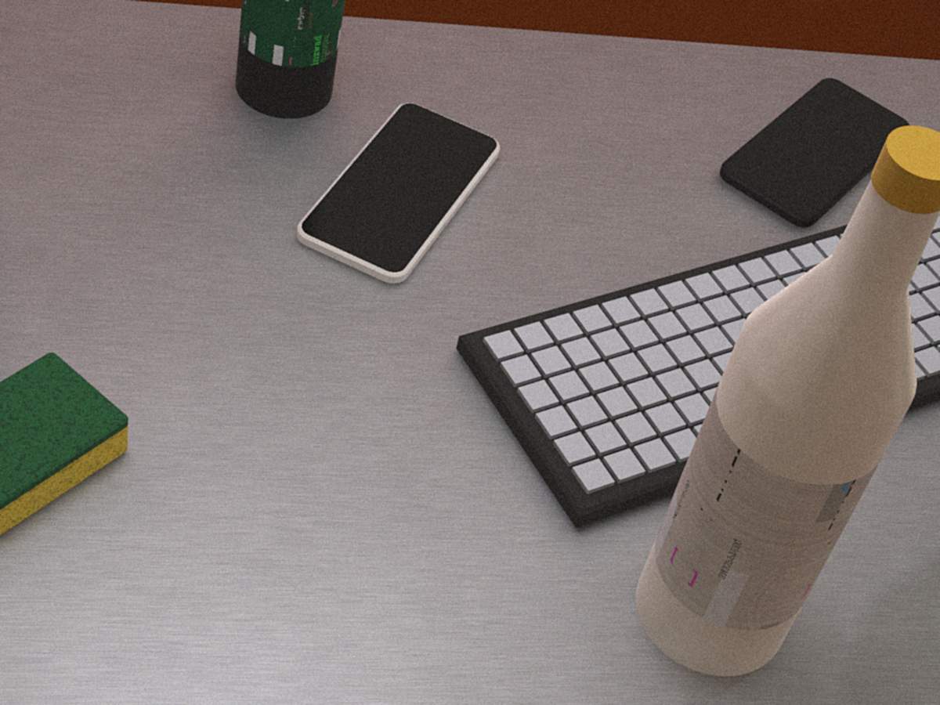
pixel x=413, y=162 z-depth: 103.4cm
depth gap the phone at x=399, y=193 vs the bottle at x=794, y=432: 30.9cm
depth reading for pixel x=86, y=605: 80.2cm
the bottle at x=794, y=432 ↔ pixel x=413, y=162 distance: 39.6cm
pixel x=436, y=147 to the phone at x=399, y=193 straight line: 4.9cm
